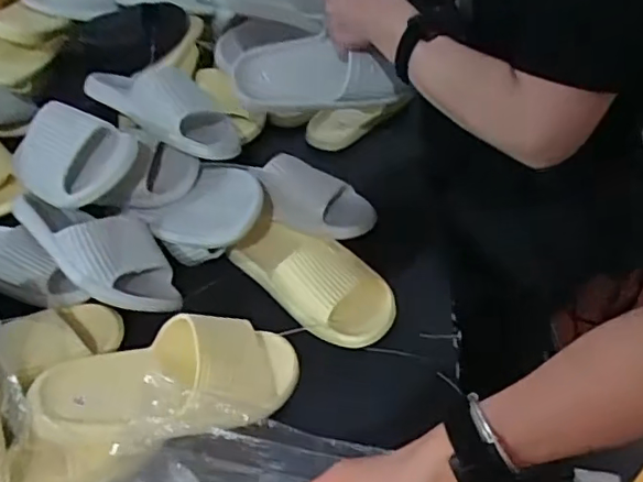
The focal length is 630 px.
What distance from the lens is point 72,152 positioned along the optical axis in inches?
28.35

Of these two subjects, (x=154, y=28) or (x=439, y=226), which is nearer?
(x=439, y=226)

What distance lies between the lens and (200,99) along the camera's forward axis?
2.721 feet

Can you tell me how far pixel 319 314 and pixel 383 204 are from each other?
0.729 ft

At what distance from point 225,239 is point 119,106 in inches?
11.74

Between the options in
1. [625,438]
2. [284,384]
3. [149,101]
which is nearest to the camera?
[625,438]

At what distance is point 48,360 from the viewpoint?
2.098 ft

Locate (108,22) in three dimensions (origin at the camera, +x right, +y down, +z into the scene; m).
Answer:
(-0.347, -0.356, 1.025)

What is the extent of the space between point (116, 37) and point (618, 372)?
3.006 feet

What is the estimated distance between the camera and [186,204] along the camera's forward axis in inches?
30.10

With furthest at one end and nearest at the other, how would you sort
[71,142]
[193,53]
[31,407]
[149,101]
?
[193,53] > [149,101] > [71,142] > [31,407]

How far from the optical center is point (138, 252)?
28.56 inches

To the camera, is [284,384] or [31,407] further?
[284,384]

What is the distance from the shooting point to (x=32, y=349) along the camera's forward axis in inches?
25.50

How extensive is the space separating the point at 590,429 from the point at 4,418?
455 millimetres

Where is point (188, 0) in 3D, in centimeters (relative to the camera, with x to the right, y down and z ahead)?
(-23.0, -41.7, 109.1)

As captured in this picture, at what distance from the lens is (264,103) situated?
0.809 metres

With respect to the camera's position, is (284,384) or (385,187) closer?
(284,384)

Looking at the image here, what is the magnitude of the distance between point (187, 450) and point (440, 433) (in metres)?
0.239

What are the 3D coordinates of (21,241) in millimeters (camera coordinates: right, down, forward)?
(-359, 1, 753)

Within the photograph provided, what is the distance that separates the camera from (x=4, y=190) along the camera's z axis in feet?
2.974

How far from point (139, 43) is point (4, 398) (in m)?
0.654

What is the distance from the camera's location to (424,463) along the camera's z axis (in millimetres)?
434
